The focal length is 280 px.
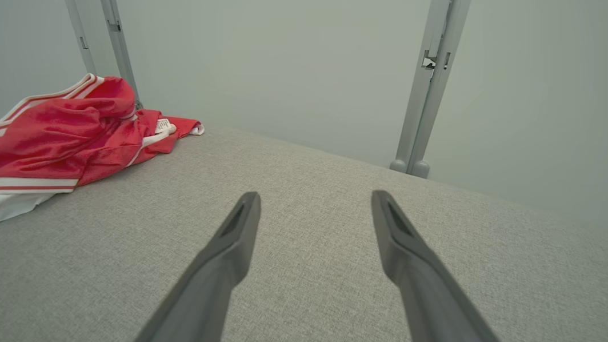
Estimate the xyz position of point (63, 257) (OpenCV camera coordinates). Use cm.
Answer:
(-21.7, 7.8, 24.6)

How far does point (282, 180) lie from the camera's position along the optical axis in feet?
1.181

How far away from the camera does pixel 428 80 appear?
0.609 m

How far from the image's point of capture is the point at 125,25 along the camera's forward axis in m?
0.895

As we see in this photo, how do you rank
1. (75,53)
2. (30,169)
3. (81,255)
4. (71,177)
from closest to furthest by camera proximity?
1. (81,255)
2. (30,169)
3. (71,177)
4. (75,53)

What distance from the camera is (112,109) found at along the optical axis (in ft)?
1.170

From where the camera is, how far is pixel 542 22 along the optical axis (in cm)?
49.0

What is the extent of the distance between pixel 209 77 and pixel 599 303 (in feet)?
2.995

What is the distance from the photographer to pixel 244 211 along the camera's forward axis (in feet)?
0.309

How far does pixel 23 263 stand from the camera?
0.790 feet

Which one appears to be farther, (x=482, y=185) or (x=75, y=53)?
(x=75, y=53)

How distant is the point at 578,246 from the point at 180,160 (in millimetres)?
489

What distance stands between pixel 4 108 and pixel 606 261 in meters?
1.236

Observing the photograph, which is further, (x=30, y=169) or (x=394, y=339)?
(x=30, y=169)

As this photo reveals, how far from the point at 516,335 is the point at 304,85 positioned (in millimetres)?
650

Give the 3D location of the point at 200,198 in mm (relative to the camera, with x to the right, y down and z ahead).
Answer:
(-116, 31, 318)

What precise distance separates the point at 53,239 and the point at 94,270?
0.073m

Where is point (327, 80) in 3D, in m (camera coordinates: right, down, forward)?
(0.059, -0.222, 0.700)

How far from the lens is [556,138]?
22.03 inches

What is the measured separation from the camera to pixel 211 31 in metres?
0.775

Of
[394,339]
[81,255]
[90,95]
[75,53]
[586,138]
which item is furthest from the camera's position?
[75,53]

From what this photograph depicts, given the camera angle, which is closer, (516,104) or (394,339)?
(394,339)

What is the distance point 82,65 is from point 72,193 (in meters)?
0.775
